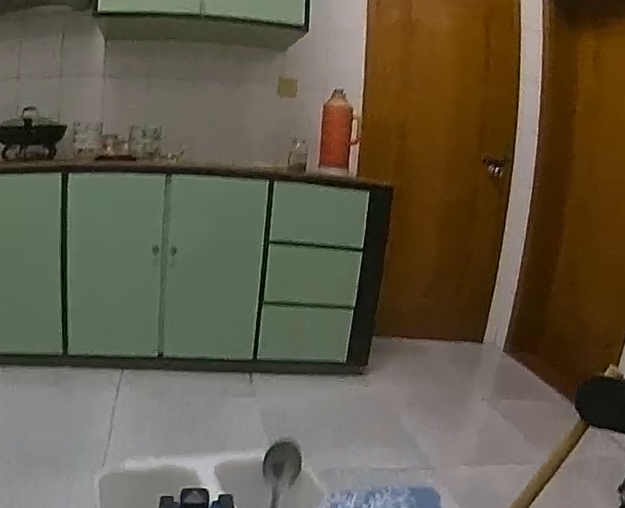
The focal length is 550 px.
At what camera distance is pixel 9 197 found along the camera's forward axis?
171.4 centimetres

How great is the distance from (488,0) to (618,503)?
2385mm

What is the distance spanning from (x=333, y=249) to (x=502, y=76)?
4.895 ft

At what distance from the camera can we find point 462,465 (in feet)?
5.244

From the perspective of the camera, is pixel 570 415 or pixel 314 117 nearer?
pixel 570 415

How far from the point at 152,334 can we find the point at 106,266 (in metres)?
0.312

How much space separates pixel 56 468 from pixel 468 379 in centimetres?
177.6

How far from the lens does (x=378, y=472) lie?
1494 millimetres

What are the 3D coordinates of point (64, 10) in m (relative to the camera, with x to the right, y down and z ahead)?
(-1.019, -1.155, 2.097)

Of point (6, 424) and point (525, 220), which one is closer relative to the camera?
point (6, 424)

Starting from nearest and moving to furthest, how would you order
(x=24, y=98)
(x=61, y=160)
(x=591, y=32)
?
1. (x=61, y=160)
2. (x=24, y=98)
3. (x=591, y=32)

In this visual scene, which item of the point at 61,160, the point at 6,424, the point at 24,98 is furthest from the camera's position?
the point at 24,98

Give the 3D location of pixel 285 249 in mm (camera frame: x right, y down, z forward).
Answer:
(-100, -16, 2001)

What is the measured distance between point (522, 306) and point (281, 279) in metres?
1.480

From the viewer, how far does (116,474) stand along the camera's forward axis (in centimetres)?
32.3

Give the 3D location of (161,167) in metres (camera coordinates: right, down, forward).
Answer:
(-0.509, -0.314, 1.836)

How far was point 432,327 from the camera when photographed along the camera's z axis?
9.372 feet

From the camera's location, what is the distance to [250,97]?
7.845 ft

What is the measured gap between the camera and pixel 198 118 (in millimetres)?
2347

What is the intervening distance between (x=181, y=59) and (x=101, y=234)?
3.090 ft

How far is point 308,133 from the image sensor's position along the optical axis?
2489 millimetres

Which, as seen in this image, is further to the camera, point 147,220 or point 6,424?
point 147,220

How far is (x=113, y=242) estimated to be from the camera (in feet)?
6.044
